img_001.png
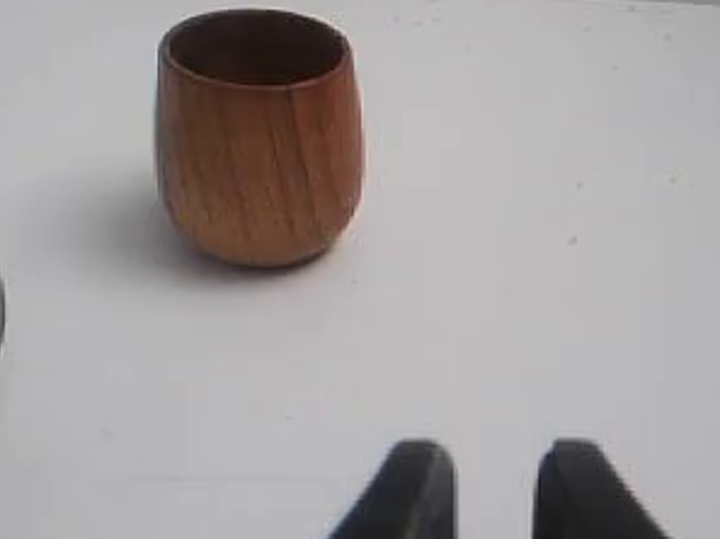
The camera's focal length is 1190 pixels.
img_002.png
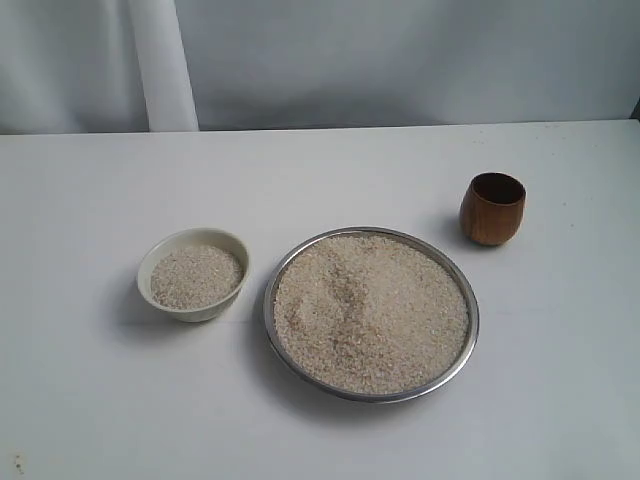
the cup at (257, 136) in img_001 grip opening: 7 cm.
